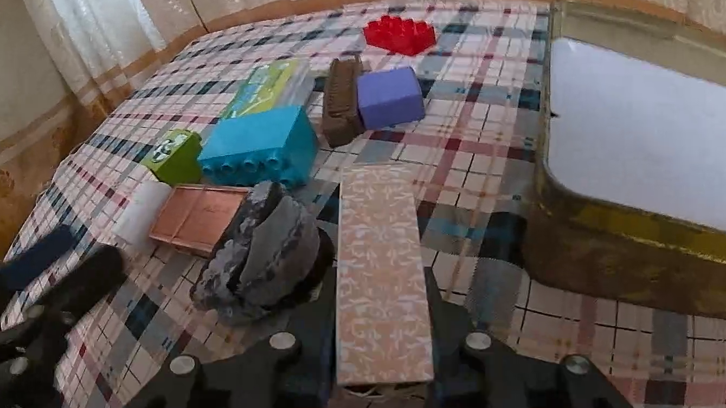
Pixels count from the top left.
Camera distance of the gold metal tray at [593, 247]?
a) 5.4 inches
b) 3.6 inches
b
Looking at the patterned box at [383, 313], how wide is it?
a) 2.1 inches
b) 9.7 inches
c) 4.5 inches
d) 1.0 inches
d
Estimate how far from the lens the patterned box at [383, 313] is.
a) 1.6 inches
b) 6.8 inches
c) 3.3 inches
c
